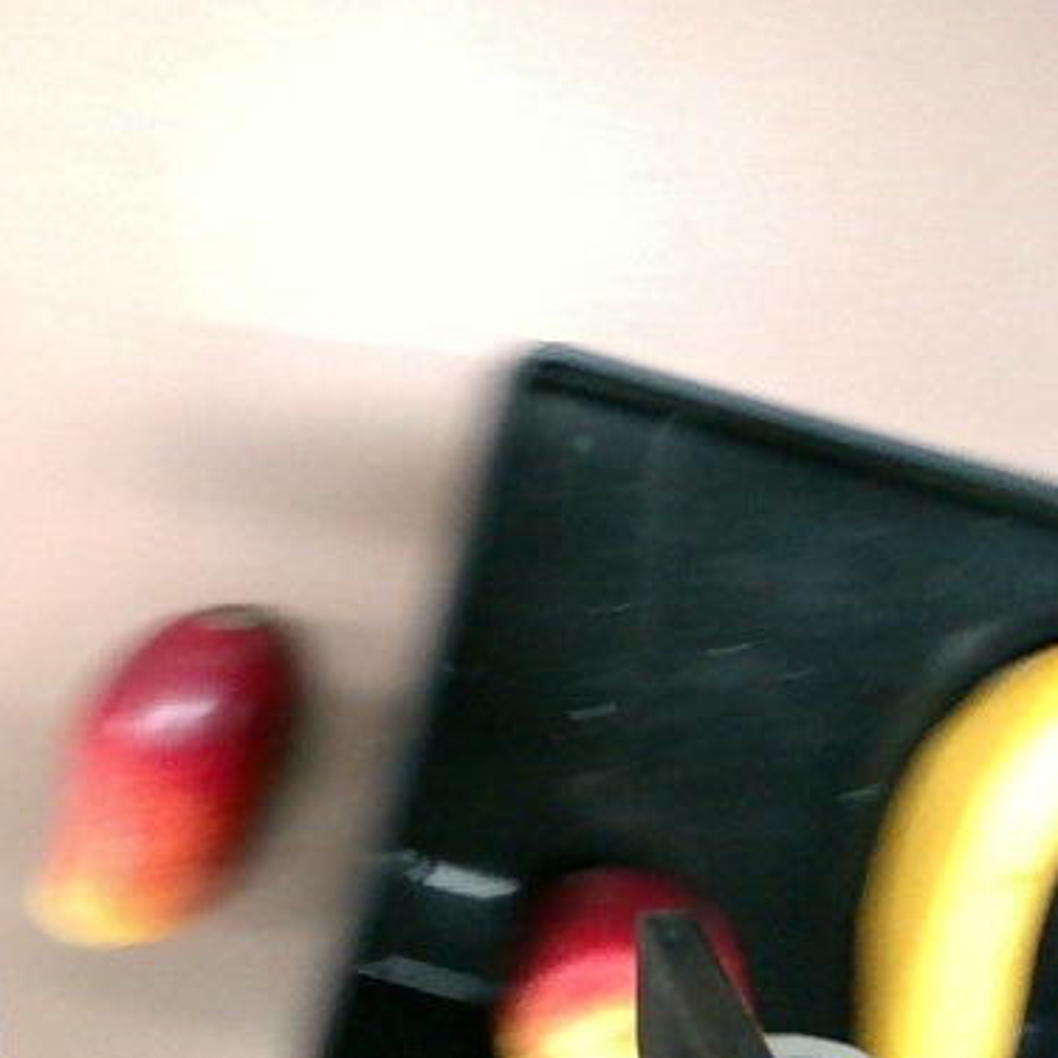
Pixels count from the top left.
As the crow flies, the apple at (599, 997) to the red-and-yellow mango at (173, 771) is 14 cm.
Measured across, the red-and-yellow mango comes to 6 cm.
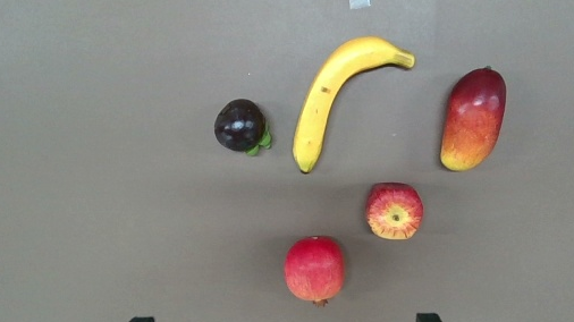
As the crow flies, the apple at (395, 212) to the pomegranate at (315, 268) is 12 cm.
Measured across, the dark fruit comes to 6 cm.
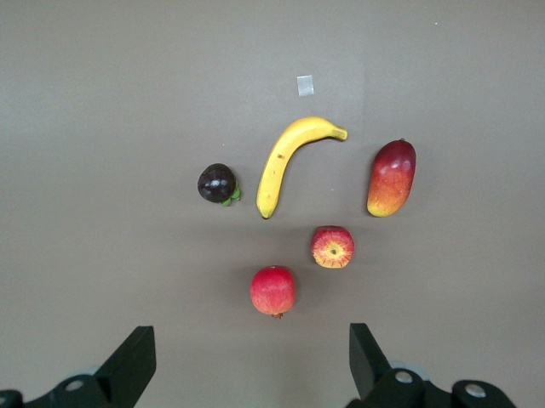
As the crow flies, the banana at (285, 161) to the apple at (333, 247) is 15 cm.
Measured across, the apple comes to 7 cm.
